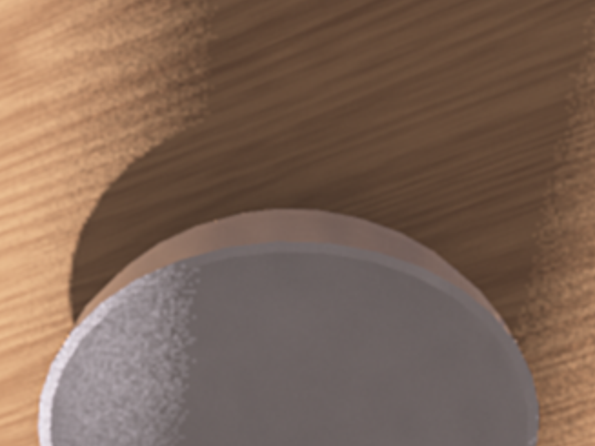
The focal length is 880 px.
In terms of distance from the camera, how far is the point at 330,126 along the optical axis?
25.6 cm

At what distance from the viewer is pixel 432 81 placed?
250 mm

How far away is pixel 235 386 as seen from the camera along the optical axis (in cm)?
30.2

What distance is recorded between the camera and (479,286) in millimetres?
287

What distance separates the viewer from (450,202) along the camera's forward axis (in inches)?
10.65

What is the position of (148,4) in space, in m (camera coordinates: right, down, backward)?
(-0.040, -0.058, -0.237)

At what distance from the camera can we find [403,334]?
289 millimetres

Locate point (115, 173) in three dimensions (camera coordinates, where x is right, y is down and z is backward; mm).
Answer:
(-54, -15, -263)

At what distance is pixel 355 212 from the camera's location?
0.272 meters

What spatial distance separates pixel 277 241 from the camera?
20.8 centimetres

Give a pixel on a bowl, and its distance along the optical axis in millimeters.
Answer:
(288, 406), 307 millimeters
